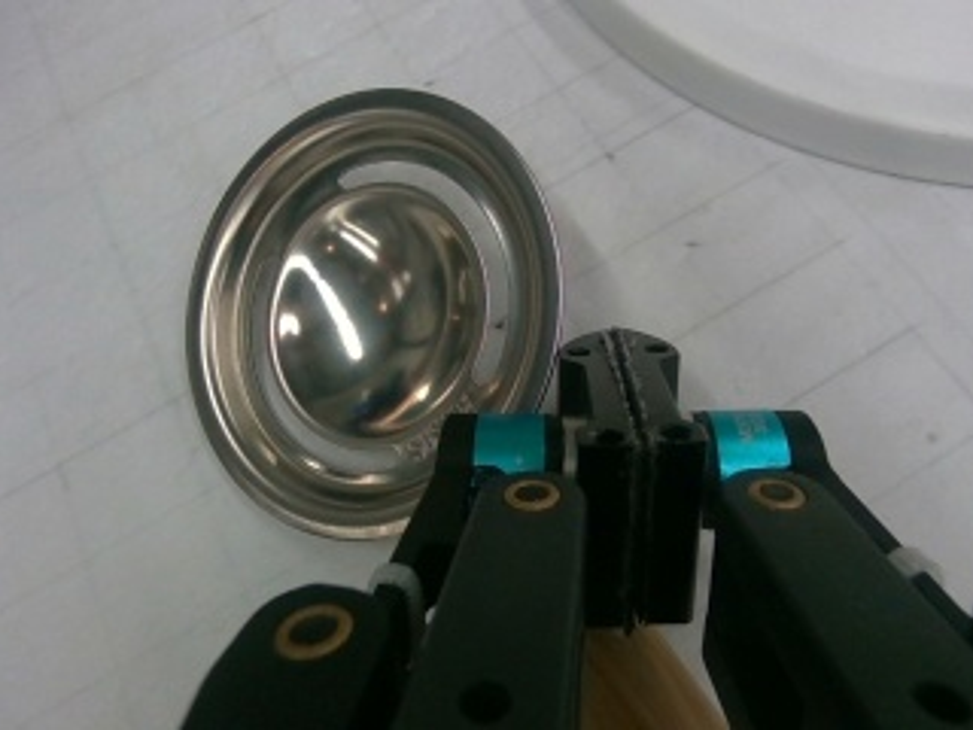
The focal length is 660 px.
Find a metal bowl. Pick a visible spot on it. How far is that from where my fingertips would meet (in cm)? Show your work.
Where the fingertips would meet: pixel (595, 402), depth ~ 11.2 cm
Metal bowl: pixel (375, 296), depth ~ 10.6 cm
Forward = object depth - fingertip depth = 10.6 - 11.2 = -0.6 cm
Right of the fingertips ~ -3.6 cm
Down from the fingertips ~ -1.7 cm
Distance = sqrt(forward**2 + right**2 + down**2) = sqrt((-0.6)**2 + (-3.6)**2 + (-1.7)**2) = 4.0 cm
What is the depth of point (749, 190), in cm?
12.2
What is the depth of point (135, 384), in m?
0.124
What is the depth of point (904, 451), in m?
0.104
